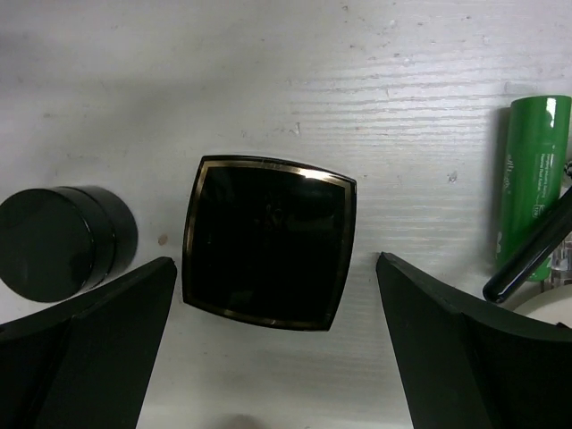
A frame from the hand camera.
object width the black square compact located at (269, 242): 2.7in.
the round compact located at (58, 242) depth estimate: 5.2in.
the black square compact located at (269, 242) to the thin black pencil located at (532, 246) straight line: 3.7in.
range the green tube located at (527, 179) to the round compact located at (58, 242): 7.0in.
